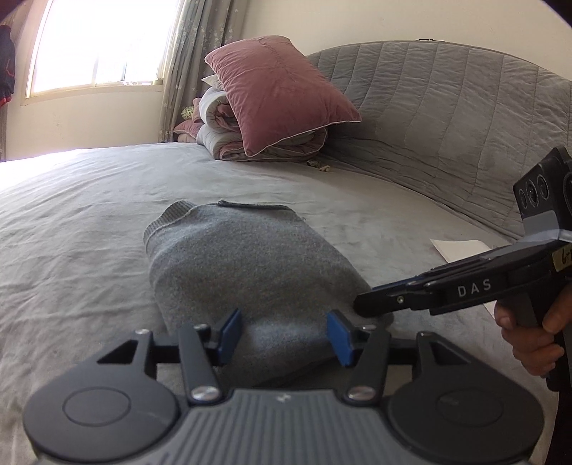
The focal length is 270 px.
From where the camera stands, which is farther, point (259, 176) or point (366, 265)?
point (259, 176)

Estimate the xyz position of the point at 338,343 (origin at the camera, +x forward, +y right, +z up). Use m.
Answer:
(0.109, 0.024, -0.039)

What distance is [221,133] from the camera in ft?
2.815

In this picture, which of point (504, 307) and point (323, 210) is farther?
point (323, 210)

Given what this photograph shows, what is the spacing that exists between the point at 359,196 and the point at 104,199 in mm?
481

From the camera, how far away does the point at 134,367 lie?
0.065 meters

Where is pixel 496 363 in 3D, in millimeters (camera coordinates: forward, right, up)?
(137, 156, -82)

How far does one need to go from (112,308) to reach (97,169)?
54.7cm

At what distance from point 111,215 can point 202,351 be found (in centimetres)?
27.9

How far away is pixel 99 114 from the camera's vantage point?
158.8 cm

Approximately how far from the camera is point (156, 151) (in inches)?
32.80

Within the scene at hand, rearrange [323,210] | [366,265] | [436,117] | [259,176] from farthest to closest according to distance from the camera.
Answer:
[436,117], [259,176], [323,210], [366,265]

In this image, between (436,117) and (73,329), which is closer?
(73,329)

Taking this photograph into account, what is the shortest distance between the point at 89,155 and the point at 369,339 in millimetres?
997

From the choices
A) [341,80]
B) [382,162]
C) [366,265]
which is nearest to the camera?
[366,265]

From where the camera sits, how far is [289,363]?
0.124 meters

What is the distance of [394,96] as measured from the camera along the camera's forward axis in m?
0.831

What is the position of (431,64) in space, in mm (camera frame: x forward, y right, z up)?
(697, 553, 699)

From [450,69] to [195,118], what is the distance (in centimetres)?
141.2

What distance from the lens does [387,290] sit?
6.39 inches

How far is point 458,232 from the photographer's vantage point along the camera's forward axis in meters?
0.441

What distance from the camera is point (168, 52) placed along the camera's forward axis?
1.560m

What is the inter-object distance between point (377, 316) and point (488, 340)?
0.108 m
